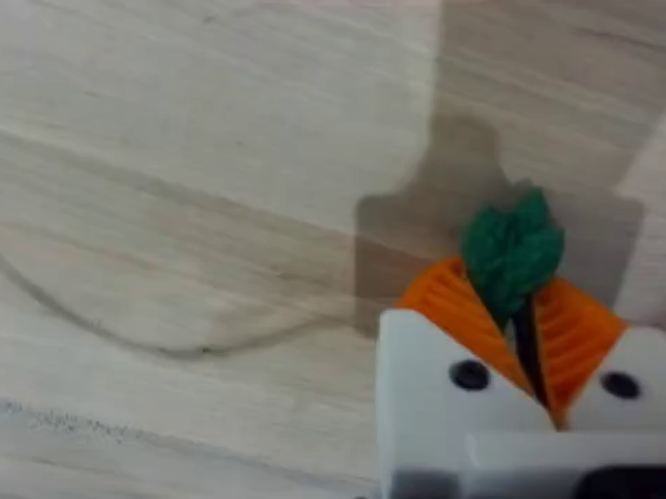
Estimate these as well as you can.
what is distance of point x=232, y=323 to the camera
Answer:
The depth is 21.9 centimetres.
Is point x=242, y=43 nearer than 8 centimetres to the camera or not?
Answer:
Nope.
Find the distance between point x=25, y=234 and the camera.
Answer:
Depth: 20.3 centimetres.
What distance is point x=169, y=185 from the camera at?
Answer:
Point x=169, y=185 sits about 18.8 centimetres away.
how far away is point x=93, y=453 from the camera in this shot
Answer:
About 27.0 centimetres from the camera.
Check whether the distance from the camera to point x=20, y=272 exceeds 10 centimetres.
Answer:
Yep.
